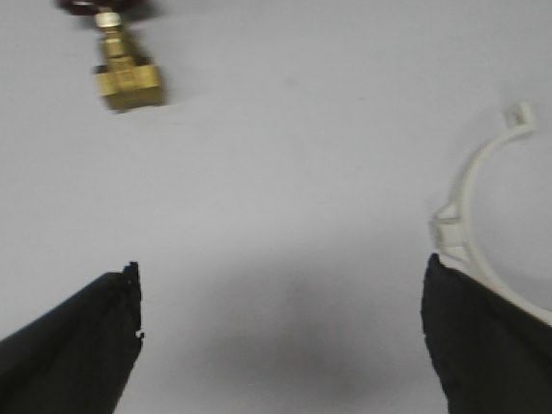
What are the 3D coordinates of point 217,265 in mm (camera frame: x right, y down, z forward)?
(-35, 35, 283)

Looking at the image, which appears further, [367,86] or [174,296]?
[367,86]

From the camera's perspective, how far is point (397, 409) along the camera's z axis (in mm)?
278

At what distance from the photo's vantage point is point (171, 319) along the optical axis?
278 mm

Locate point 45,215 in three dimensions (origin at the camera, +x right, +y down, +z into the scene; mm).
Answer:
(-135, 5, 281)

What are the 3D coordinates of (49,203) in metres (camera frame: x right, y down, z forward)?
(-0.133, -0.002, 0.282)

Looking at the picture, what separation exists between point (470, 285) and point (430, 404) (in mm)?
211

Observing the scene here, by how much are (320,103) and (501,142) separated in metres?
0.118

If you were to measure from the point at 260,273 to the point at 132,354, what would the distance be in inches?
6.91

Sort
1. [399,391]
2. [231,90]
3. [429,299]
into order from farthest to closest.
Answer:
[231,90] → [399,391] → [429,299]

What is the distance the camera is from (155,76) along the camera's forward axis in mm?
277

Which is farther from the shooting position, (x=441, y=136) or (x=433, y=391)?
(x=441, y=136)

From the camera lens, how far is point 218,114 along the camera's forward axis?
0.297 metres

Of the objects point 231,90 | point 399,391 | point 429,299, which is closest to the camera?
point 429,299

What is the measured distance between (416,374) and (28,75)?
294 millimetres

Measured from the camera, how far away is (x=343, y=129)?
300mm

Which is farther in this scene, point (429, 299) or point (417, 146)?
point (417, 146)

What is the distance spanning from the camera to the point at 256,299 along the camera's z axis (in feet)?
0.925

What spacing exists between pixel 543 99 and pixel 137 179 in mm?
266

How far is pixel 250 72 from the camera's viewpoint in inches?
11.88

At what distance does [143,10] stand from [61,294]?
0.597ft

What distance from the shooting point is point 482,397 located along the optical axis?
3.55 inches

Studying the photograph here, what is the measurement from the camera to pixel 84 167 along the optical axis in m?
0.286
